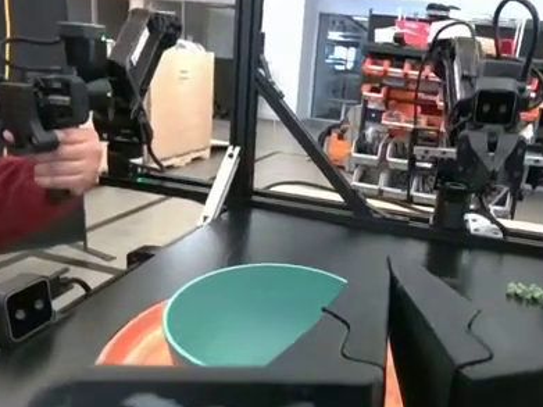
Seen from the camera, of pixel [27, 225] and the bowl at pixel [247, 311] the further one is pixel [27, 225].
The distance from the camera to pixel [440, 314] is 6.8 cm.
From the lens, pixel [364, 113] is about 221.8 cm away.
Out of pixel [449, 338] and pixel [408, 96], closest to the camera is pixel [449, 338].
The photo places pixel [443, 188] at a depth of 68.0 cm.
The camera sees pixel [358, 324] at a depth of 6.7 cm.
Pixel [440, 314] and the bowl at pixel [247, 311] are 33.9 cm apart.
